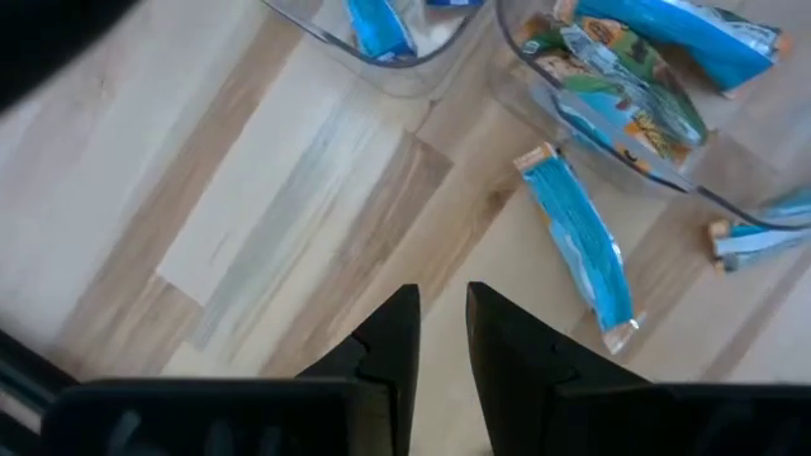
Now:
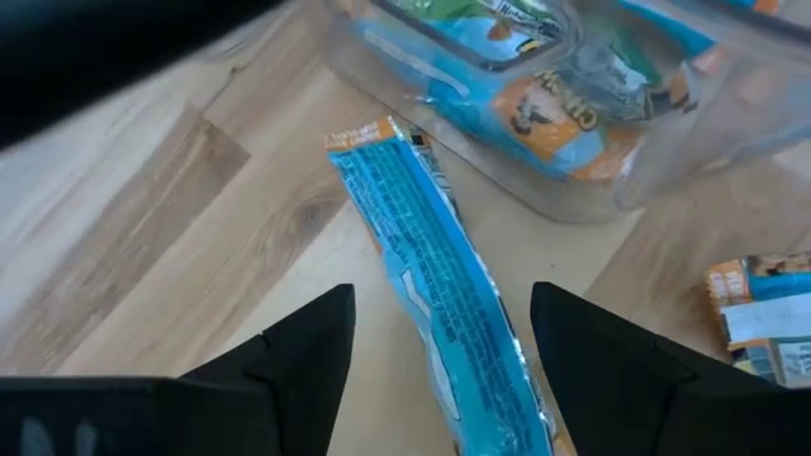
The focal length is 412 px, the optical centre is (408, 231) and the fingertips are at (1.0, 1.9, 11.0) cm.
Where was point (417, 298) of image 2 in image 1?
[573, 246]
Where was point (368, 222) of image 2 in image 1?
[544, 209]
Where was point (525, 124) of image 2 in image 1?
[633, 155]
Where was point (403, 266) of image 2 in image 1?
[565, 231]
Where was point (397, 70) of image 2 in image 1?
[544, 106]
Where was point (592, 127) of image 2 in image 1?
[667, 154]
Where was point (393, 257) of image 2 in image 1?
[560, 227]
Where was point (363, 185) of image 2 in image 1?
[542, 191]
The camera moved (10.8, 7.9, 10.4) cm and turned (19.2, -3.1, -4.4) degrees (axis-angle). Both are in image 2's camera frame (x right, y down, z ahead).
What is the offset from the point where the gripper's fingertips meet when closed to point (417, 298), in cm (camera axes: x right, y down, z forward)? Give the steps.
Same point in image 1: (573, 246)
Lens distortion: small
Corrected for the turn = (573, 246) rotated by (-19.2, 3.1, 4.4) degrees = (607, 409)
Parallax in x = 607 - 417 = 190 px
Pixels from centre = 607 - 408 = 199 px
Depth = (focal length * move right - pixels from centre * move ahead) / parallax = (412 * 10.8 - 199 * 10.4) / 190 = (4449.6 - 2069.6) / 190 = 2380 / 190 = 12.5 cm
Right of the camera = (x - centre x) * depth / focal length = (417 - 408) * 12.5 / 412 = 0.3 cm
Down from the camera = (y - centre y) * depth / focal length = (298 - 231) * 12.5 / 412 = 2.0 cm
From the fingertips = (right, down, depth) - fingertips = (0.3, 2.0, 12.5) - (1.0, 1.9, 11.0) = (-0.7, 0.1, 1.5) cm
Would closing now pinch that exact spot? maybe
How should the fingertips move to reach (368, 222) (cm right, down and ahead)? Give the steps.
Same point in image 1: (544, 209)
Lens distortion: small
Corrected for the turn = (544, 209) rotated by (-19.2, 3.1, 4.4) degrees = (572, 364)
Parallax in x = 572 - 368 = 204 px
Pixels from centre = 572 - 408 = 164 px
Depth = (focal length * move right - pixels from centre * move ahead) / parallax = (412 * 10.8 - 164 * 10.4) / 204 = (4449.6 - 1705.6) / 204 = 2744 / 204 = 13.5 cm
Right of the camera = (x - centre x) * depth / focal length = (368 - 408) * 13.5 / 412 = -1.3 cm
Down from the camera = (y - centre y) * depth / focal length = (222 - 231) * 13.5 / 412 = -0.3 cm
From the fingertips = (right, down, depth) - fingertips = (-1.3, -0.3, 13.5) - (1.0, 1.9, 11.0) = (-2.3, -2.2, 2.5) cm
Would closing now pinch that exact spot? no
